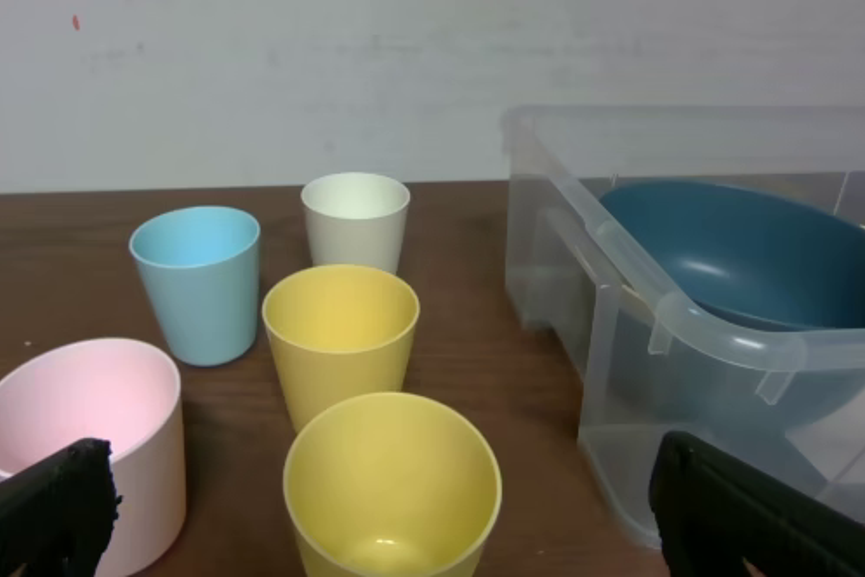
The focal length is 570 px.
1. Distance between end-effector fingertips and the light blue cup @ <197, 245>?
29.5 centimeters
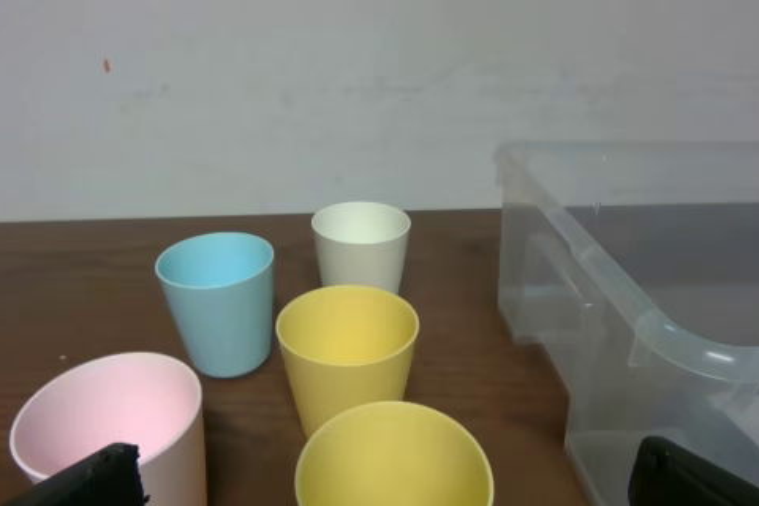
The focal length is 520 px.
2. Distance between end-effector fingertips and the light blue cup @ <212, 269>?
29.5 centimeters
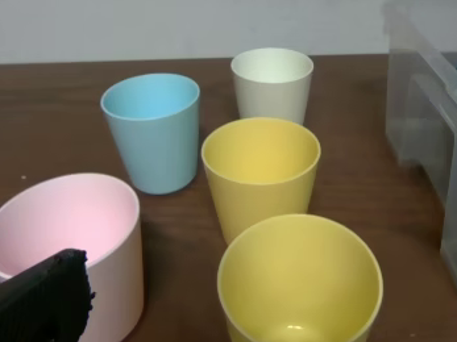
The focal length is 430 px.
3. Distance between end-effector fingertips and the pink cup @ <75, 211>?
21.1 centimeters
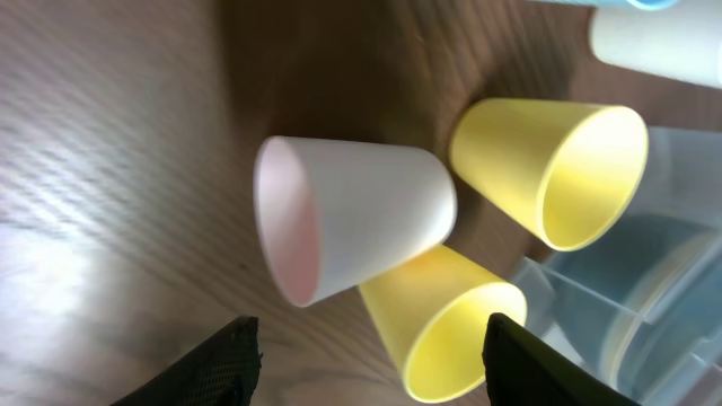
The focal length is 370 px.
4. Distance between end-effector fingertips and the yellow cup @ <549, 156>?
12.1 centimeters
